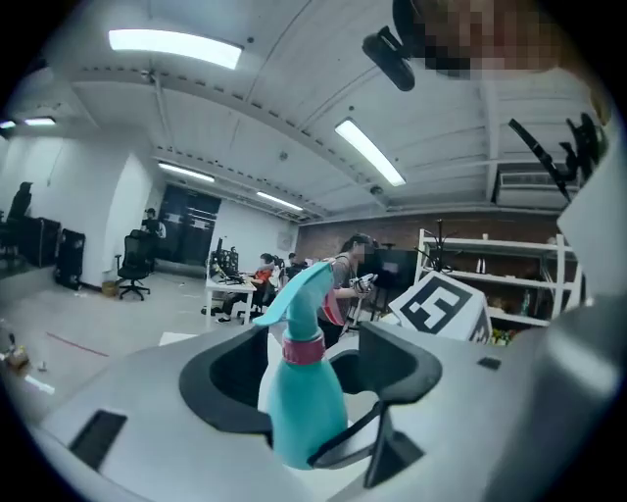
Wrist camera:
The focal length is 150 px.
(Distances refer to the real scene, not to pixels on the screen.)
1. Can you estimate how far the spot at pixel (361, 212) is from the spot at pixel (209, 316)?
About 3.77m.
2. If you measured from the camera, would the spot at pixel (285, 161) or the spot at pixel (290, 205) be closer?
The spot at pixel (285, 161) is nearer the lens.
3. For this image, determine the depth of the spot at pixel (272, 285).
It's about 2.26m away.
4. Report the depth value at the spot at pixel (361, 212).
About 3.64m.
